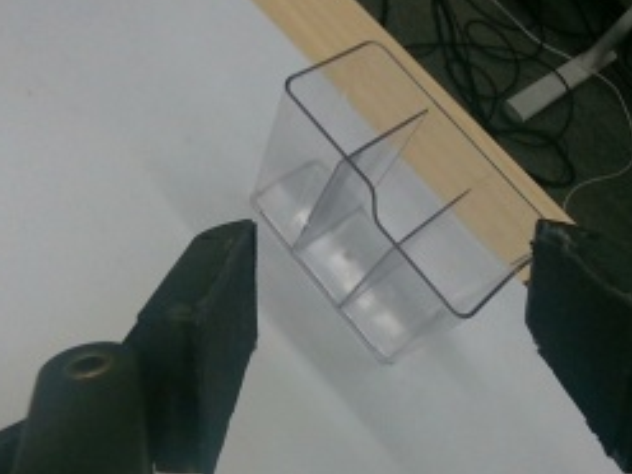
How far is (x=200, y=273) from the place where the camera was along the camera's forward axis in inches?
3.22

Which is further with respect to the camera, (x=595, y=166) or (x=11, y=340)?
(x=595, y=166)

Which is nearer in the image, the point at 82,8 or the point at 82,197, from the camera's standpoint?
the point at 82,197

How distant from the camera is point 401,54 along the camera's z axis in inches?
17.38

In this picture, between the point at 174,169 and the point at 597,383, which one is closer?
the point at 597,383

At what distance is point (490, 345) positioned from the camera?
0.323 m

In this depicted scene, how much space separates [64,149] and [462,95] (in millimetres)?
1199

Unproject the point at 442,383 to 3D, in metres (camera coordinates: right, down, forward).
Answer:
(0.070, 0.081, 0.305)

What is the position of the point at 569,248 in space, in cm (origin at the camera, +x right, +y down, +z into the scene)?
(3.9, 0.2, 8.4)

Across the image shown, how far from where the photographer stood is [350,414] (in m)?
0.285

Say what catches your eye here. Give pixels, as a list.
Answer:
- clear holder [373,222]

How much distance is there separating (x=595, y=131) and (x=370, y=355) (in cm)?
139.8

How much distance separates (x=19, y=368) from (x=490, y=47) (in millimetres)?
1464

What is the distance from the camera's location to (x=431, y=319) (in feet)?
0.807

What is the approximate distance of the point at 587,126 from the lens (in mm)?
1445

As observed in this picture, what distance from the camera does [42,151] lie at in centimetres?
30.4

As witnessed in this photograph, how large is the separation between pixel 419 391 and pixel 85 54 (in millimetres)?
278

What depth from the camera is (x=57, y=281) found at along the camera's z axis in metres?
0.276
